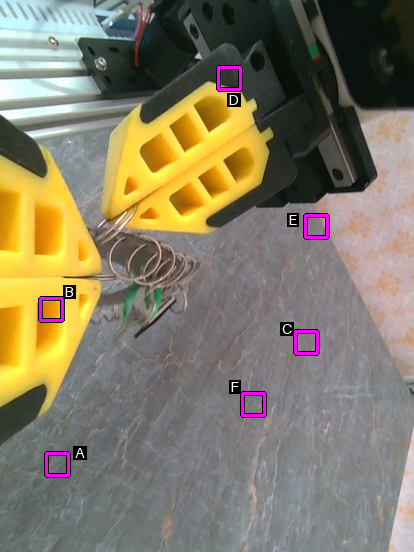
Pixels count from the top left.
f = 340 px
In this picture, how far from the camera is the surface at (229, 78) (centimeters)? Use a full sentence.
In this image, the depth of the surface at (229, 78) is roughly 11 centimetres.

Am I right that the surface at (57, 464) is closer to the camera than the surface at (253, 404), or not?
Yes.

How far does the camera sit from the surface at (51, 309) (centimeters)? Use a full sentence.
As far as I can tell, the surface at (51, 309) is 7 centimetres from the camera.

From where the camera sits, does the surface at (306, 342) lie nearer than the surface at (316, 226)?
Yes.

